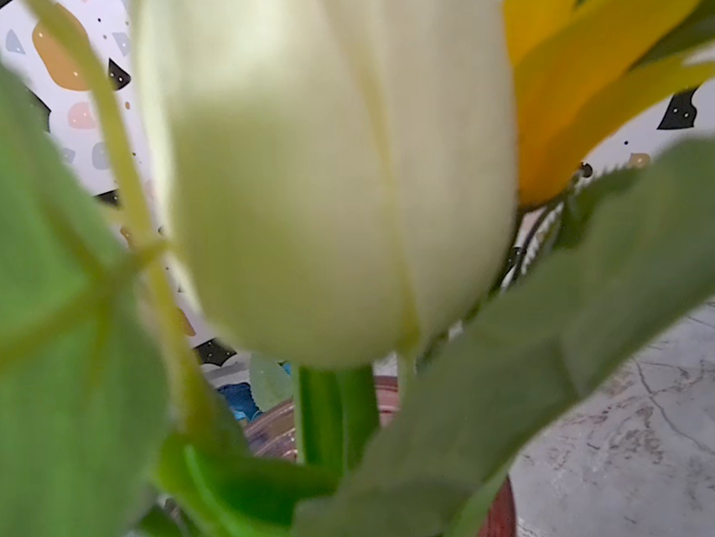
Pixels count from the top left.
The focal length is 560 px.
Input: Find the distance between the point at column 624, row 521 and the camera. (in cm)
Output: 31.4 centimeters.
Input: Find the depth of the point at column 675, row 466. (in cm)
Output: 32.8 centimeters.
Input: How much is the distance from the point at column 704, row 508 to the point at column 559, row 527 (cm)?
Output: 8.0 centimeters.
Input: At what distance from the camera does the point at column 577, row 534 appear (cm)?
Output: 32.0 centimeters.
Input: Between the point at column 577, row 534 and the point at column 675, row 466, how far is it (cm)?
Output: 7.2 centimeters.
